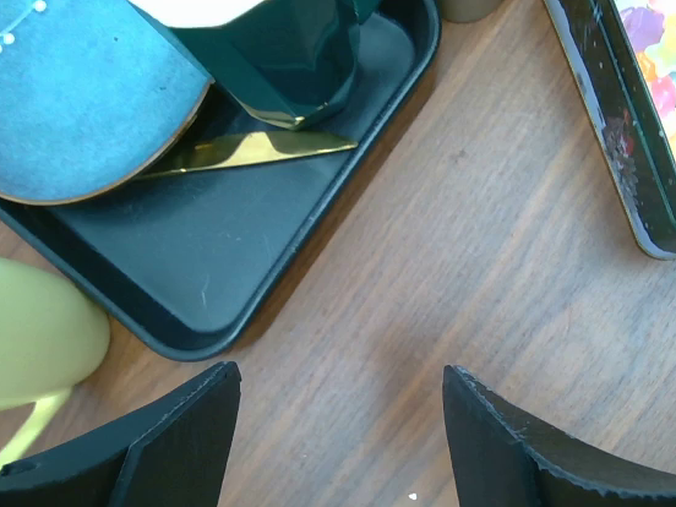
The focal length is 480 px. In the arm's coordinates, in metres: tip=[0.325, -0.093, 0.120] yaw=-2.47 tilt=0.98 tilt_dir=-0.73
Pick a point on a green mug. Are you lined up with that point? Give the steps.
Green mug: at (281, 54)
Where the gripper would land if lowered vertically: (398, 366)
Gap right in the image ≈ -0.033 m
Gap up in the image ≈ 0.126 m
Image right, in the arm's axes = (cos(yaw), sin(yaw)) = (cos(-2.47), sin(-2.47)) = (-0.783, -0.622)
Image up, in the arm's axes = (-sin(yaw), cos(yaw)) = (0.622, -0.783)
Move = gap right × image right + gap up × image up = -0.033 × (-0.783, -0.622) + 0.126 × (0.622, -0.783) = (0.104, -0.078) m
Target = tip + move = (0.325, -0.093) + (0.104, -0.078) = (0.429, -0.171) m
Length of the move = √(0.104² + (-0.078)²) = 0.130 m
Lined up (within 0.02 m)? 0.130 ≥ 0.02, so no
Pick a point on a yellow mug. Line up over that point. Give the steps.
Yellow mug: at (36, 334)
Where the gripper would land if lowered vertically: (398, 366)
Gap right in the image ≈ -0.165 m
Gap up in the image ≈ 0.015 m
Image right, in the arm's axes = (cos(yaw), sin(yaw)) = (cos(-2.47), sin(-2.47)) = (-0.783, -0.622)
Image up, in the arm's axes = (-sin(yaw), cos(yaw)) = (0.622, -0.783)
Move = gap right × image right + gap up × image up = -0.165 × (-0.783, -0.622) + 0.015 × (0.622, -0.783) = (0.139, 0.091) m
Target = tip + move = (0.325, -0.093) + (0.139, 0.091) = (0.464, -0.002) m
Length of the move = √(0.139² + 0.091²) = 0.166 m
Lined up to begin with (within 0.02 m)? 0.166 ≥ 0.02, so no
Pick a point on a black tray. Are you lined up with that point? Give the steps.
Black tray: at (180, 255)
Where the gripper would land if lowered vertically: (398, 366)
Gap right in the image ≈ -0.129 m
Gap up in the image ≈ 0.064 m
Image right, in the arm's axes = (cos(yaw), sin(yaw)) = (cos(-2.47), sin(-2.47)) = (-0.783, -0.622)
Image up, in the arm's axes = (-sin(yaw), cos(yaw)) = (0.622, -0.783)
Move = gap right × image right + gap up × image up = -0.129 × (-0.783, -0.622) + 0.064 × (0.622, -0.783) = (0.141, 0.030) m
Target = tip + move = (0.325, -0.093) + (0.141, 0.030) = (0.466, -0.063) m
Length of the move = √(0.141² + 0.030²) = 0.144 m
Lined up (within 0.02 m)? 0.144 ≥ 0.02, so no
